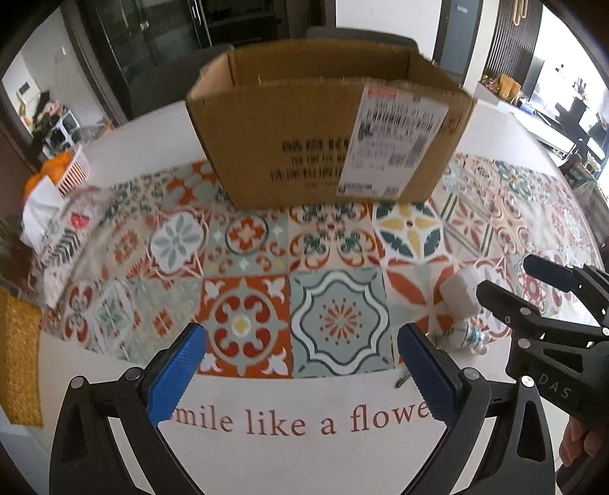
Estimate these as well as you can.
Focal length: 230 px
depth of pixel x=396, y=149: 182 mm
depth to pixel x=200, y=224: 265 mm
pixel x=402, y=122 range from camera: 153 mm
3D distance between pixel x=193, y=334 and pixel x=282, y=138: 157 mm
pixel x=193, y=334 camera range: 97 mm
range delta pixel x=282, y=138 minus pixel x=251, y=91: 42 mm
